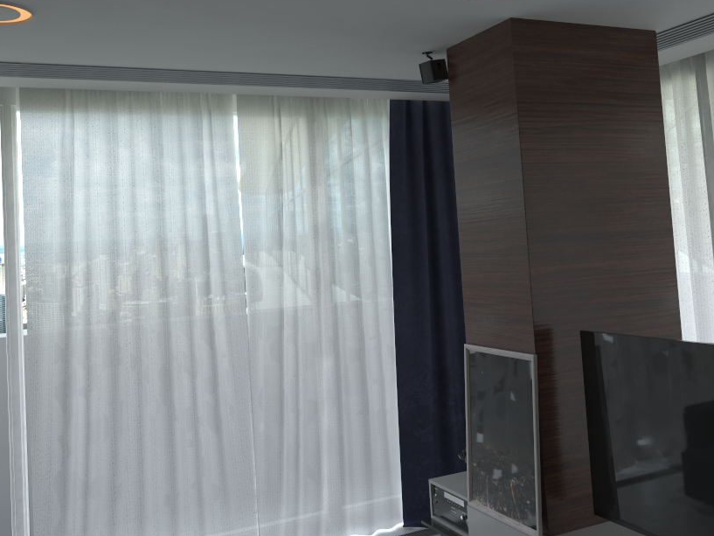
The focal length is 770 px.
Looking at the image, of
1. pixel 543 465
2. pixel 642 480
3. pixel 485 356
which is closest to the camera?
pixel 642 480

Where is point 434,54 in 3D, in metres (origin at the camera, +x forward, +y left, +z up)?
(3.57, -0.37, 1.01)

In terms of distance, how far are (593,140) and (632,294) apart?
67 centimetres

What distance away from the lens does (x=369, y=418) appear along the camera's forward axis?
4606mm

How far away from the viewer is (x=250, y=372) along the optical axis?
455 centimetres

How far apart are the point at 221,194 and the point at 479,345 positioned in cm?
172

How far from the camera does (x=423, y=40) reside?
331 cm

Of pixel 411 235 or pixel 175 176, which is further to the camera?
pixel 411 235

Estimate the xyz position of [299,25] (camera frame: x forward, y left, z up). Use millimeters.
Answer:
(2983, 229, 956)

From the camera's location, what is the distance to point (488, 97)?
321cm

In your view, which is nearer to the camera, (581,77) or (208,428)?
(581,77)

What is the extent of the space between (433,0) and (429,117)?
6.63 feet

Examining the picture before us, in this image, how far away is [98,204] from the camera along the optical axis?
402 cm

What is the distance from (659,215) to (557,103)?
706mm

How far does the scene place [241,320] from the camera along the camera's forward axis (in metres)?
4.30

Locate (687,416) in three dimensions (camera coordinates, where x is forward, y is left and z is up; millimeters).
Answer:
(2596, -1093, -489)

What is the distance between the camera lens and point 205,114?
421 cm

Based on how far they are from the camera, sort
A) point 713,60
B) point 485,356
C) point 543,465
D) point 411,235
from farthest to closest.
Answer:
point 411,235 → point 713,60 → point 485,356 → point 543,465

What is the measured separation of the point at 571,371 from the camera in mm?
3136

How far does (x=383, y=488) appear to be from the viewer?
4675 millimetres

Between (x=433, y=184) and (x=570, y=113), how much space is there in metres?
1.69

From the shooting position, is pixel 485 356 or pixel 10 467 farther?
pixel 10 467

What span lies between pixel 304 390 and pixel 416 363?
71 cm
